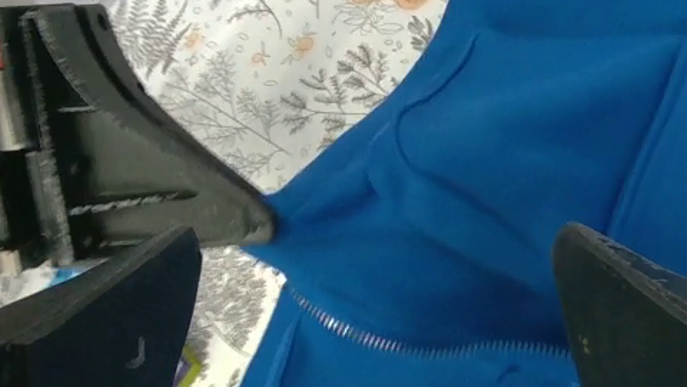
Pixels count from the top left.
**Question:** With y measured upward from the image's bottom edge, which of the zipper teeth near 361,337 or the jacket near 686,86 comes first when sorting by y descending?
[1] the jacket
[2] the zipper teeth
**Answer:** 1

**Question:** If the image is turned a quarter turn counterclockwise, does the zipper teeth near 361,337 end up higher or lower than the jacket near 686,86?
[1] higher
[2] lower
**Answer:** 2

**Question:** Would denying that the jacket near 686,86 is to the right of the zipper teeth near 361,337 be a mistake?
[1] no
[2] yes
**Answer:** 2

